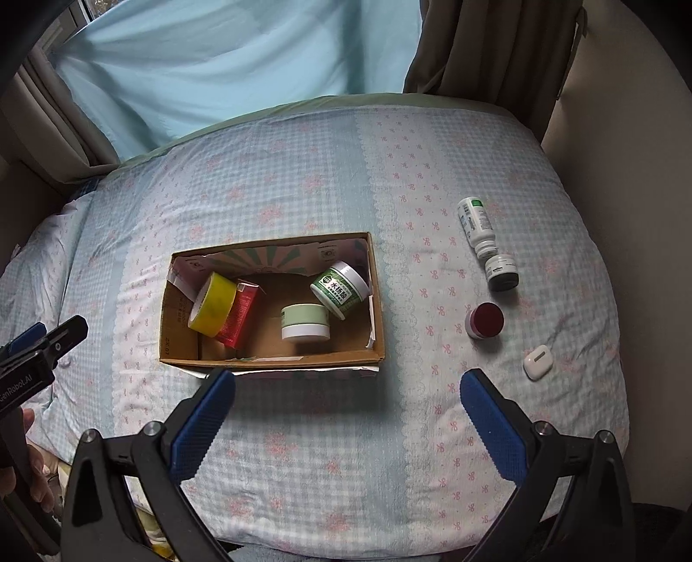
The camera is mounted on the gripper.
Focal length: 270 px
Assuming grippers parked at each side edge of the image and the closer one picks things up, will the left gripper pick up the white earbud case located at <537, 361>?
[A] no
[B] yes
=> A
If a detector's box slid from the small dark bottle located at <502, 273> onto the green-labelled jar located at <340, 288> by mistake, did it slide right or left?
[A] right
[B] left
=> B
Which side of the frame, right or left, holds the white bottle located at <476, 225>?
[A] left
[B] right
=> B
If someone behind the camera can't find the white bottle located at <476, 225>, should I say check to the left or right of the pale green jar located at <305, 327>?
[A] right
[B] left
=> A
